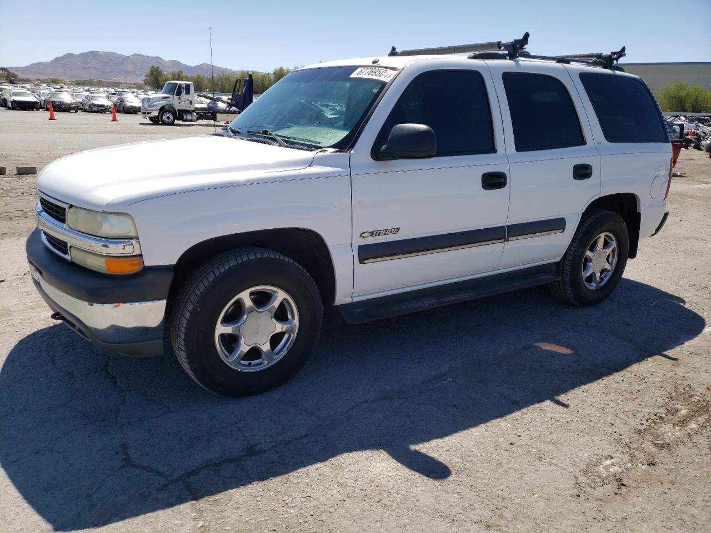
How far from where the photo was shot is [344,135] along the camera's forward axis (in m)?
3.59

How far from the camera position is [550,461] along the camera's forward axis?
2.95 meters

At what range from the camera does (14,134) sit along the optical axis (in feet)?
65.7

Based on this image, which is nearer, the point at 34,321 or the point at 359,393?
the point at 359,393

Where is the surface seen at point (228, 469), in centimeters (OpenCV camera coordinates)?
(-60, 97, 276)

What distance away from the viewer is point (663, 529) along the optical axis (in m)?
2.52

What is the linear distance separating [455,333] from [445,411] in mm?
1215

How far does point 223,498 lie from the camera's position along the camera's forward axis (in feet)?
8.41

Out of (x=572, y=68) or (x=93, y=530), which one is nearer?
(x=93, y=530)

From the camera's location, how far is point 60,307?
3.19 meters

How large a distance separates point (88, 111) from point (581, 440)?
47.3 meters

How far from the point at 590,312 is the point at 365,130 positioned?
9.14ft

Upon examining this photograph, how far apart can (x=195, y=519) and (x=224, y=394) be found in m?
0.96

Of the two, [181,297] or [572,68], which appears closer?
[181,297]

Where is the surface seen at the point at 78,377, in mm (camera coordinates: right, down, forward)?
(-1688, 678, 3541)

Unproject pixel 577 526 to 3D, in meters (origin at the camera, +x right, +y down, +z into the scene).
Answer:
(0.96, 1.12, 2.51)

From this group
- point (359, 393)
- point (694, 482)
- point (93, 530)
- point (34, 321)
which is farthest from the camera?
point (34, 321)

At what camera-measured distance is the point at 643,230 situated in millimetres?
5328

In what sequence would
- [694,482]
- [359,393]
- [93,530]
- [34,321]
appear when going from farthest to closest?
[34,321]
[359,393]
[694,482]
[93,530]

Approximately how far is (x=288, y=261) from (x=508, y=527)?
1.76 meters

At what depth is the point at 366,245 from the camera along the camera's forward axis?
11.7 feet

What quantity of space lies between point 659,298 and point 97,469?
5.02 metres

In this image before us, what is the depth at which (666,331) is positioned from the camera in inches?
187
